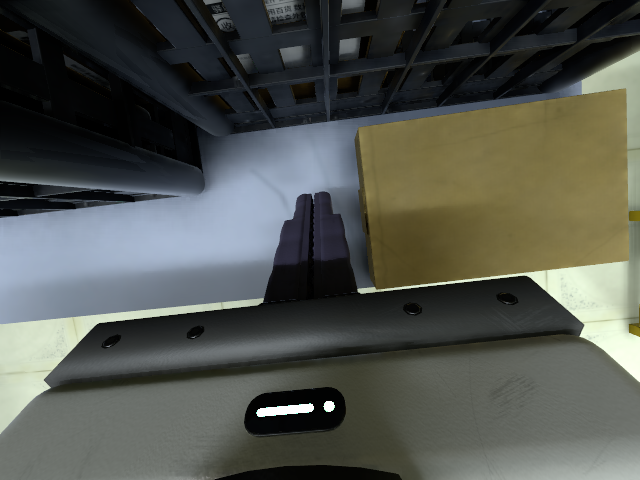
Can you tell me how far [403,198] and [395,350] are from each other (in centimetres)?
16.7

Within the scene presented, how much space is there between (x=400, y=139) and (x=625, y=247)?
0.629 feet

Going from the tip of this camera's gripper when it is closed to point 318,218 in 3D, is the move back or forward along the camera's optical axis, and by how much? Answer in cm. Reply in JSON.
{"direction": "back", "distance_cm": 4.8}

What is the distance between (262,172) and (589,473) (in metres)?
0.247

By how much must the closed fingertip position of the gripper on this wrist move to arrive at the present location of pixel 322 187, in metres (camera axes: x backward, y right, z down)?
(-0.042, 0.006, -0.023)

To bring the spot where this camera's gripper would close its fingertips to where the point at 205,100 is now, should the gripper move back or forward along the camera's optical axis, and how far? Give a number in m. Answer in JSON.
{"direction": "back", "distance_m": 0.024}

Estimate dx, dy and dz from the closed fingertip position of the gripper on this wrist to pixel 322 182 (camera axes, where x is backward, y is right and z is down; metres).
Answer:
(-0.041, 0.006, -0.028)

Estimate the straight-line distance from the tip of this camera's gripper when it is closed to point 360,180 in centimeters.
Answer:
5.3

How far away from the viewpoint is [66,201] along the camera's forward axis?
24.5cm

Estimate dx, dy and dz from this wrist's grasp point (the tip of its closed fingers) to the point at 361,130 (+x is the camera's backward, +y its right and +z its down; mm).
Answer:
(-1, 35, -59)

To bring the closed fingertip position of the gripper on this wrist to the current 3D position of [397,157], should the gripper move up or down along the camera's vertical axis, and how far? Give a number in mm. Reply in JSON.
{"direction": "up", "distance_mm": 39}

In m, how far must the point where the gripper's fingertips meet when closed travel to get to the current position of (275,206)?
0.059

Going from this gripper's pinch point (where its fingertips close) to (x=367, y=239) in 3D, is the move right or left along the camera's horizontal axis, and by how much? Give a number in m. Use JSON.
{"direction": "right", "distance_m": 0.044}

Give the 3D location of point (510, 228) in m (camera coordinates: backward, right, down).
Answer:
(-0.212, 0.147, -0.009)

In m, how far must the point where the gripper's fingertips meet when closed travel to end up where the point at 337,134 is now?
0.080

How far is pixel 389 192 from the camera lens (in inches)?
8.36

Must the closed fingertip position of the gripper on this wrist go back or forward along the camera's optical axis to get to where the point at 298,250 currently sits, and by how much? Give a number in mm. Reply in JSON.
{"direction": "back", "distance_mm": 80}

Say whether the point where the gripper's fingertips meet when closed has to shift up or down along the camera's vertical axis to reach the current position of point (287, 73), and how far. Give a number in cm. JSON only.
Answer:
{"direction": "up", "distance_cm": 7.4}

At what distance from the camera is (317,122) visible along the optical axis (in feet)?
0.788

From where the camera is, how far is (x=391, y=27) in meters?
0.132
